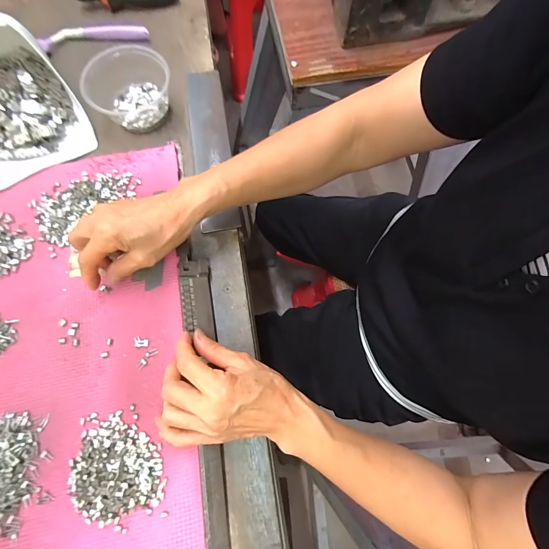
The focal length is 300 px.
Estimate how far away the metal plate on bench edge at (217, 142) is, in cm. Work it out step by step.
Opposite edges: (203, 72), (222, 231)
True size ≈ 21.4 cm
Apparent size = √((222 − 203)² + (231 − 72)²) = 160 px
Distance from the camera = focal length × true size / apparent size = 300 × 21.4 / 160 = 40.1 cm
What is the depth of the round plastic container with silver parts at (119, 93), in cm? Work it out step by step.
Opposite edges: (79, 88), (168, 88)
True size ≈ 11.8 cm
Apparent size = 168 − 79 = 89 px
Distance from the camera = focal length × true size / apparent size = 300 × 11.8 / 89 = 39.8 cm
